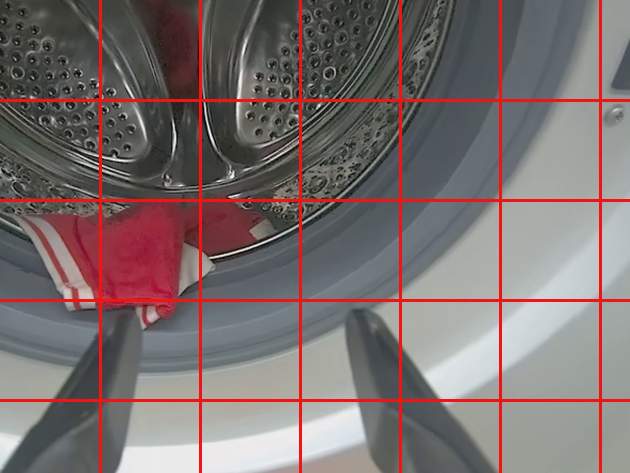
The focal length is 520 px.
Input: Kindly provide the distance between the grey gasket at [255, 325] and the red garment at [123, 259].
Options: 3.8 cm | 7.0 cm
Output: 7.0 cm
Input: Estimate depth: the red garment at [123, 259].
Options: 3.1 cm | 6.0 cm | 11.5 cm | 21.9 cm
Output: 21.9 cm
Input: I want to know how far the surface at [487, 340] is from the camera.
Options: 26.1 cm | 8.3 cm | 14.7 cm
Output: 26.1 cm
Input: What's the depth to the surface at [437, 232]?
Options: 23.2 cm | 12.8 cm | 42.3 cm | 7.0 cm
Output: 23.2 cm
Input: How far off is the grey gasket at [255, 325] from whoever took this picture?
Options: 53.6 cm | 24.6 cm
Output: 24.6 cm
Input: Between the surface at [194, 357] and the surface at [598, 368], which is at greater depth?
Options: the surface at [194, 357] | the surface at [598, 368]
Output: the surface at [598, 368]
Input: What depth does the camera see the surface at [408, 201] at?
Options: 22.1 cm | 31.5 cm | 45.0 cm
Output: 22.1 cm
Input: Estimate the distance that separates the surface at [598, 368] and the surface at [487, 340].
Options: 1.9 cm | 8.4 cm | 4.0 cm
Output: 8.4 cm
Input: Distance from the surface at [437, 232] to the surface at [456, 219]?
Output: 0.9 cm
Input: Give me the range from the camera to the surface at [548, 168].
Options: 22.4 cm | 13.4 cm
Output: 22.4 cm
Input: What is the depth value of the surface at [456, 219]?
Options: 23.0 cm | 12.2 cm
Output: 23.0 cm
